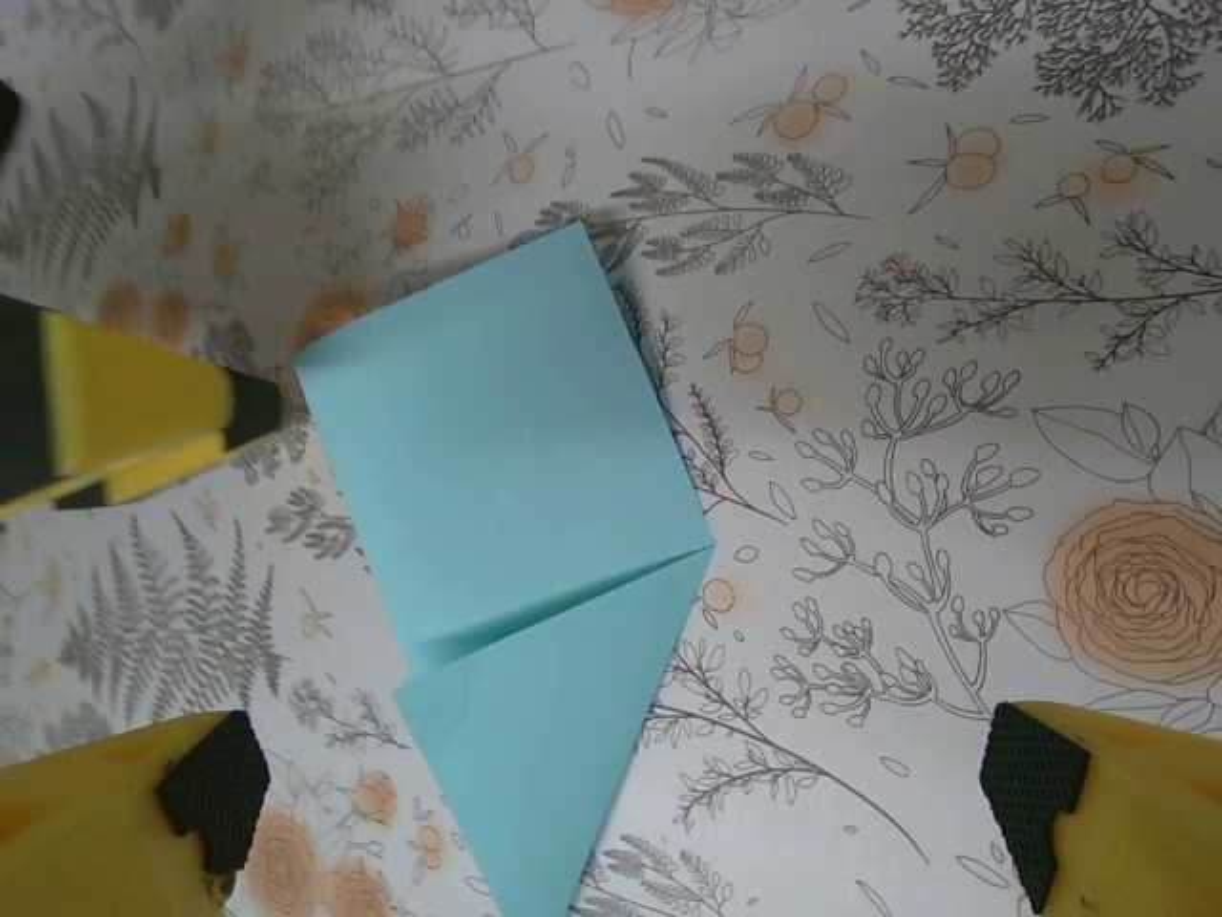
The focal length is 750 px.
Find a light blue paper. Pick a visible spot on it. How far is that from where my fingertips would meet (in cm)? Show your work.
Where the fingertips would meet: pixel (626, 742), depth ≈ 9.3 cm
Light blue paper: pixel (537, 539), depth ≈ 21.9 cm
Ahead = object depth − fingertip depth = 21.9 − 9.3 = 12.6 cm
Right of the fingertips ≈ -2.4 cm
Down from the fingertips ≈ -1.2 cm
Distance = √(ahead² + right² + down²) = √(12.6² + (-2.4)² + (-1.2)²) = 12.9 cm
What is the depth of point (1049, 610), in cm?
16.6
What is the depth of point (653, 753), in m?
0.208
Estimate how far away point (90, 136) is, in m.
0.369
